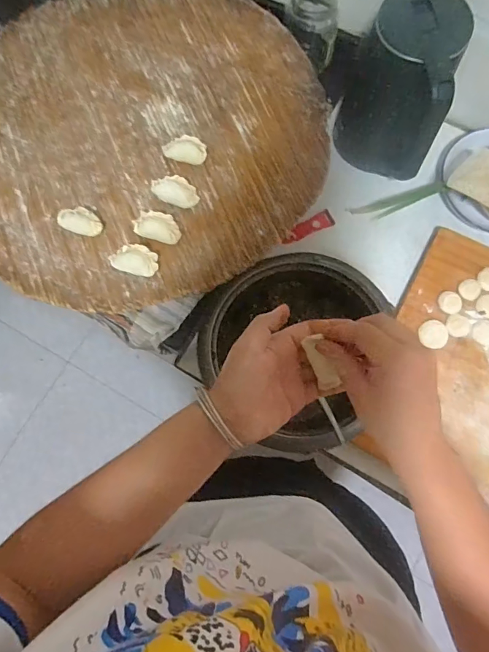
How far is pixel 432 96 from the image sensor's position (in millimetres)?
539

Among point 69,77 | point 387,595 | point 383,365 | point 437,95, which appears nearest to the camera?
point 383,365

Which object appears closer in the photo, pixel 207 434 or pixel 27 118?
pixel 207 434

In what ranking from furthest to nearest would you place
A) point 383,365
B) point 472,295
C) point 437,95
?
point 472,295 → point 437,95 → point 383,365

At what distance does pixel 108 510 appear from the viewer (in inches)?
12.90

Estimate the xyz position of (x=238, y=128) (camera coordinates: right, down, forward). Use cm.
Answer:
(-0.8, -26.0, 57.2)

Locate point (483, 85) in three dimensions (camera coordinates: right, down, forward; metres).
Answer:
(0.383, -0.386, 0.696)

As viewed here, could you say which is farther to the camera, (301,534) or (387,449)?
(301,534)

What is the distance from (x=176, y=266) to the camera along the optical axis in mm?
520

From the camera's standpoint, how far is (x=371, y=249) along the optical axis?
712 mm

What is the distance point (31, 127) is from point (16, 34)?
0.17 metres

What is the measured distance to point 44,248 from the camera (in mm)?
528

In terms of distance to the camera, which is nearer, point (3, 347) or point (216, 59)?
point (216, 59)

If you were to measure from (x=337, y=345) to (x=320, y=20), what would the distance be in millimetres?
584

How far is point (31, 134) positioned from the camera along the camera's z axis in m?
0.57

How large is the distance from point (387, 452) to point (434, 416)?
0.145 ft

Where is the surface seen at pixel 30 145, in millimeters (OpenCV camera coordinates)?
(-280, -236, 566)

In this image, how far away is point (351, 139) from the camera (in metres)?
0.75

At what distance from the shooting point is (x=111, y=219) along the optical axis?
0.54 meters

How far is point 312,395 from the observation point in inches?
15.64

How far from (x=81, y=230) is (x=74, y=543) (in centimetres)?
34.7

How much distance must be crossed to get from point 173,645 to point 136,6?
2.474 feet

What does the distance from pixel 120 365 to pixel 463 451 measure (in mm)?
1087
